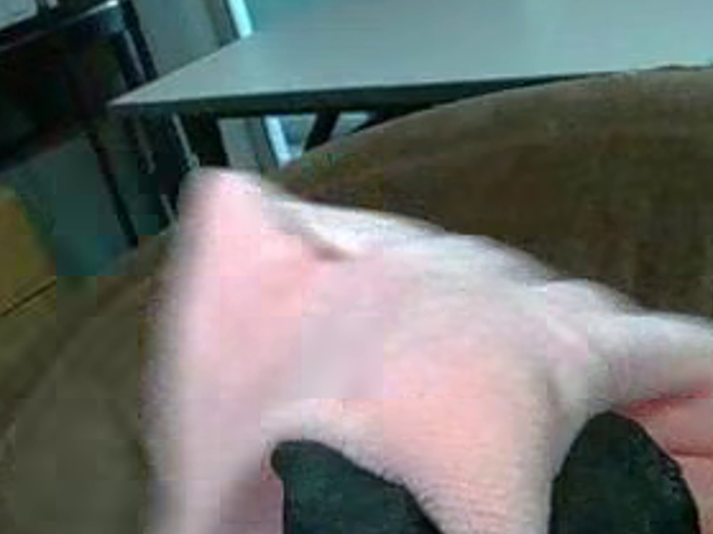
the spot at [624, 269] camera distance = 62 cm
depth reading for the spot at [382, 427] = 7 cm
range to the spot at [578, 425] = 8 cm
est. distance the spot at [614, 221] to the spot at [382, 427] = 58 cm
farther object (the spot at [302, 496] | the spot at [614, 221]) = the spot at [614, 221]
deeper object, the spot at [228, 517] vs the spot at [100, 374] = the spot at [100, 374]
